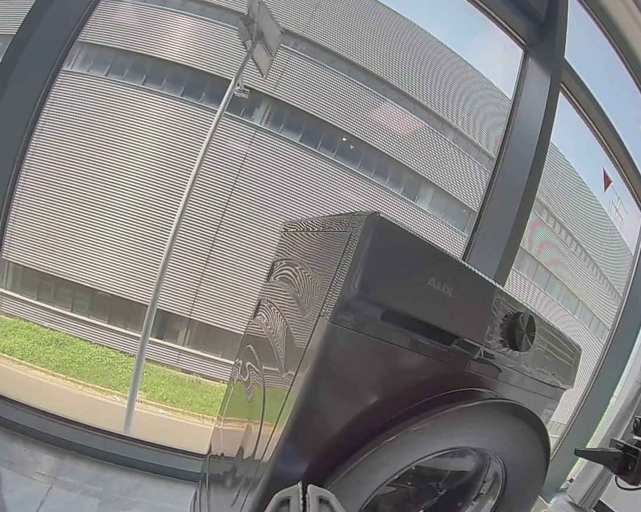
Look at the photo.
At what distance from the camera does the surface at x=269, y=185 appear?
86.0 cm
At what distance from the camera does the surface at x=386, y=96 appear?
95.7 cm
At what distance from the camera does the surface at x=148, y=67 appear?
75.2 cm
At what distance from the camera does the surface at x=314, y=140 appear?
89.7 cm
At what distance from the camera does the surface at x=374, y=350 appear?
32.8 cm
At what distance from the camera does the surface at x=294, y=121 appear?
87.9 cm
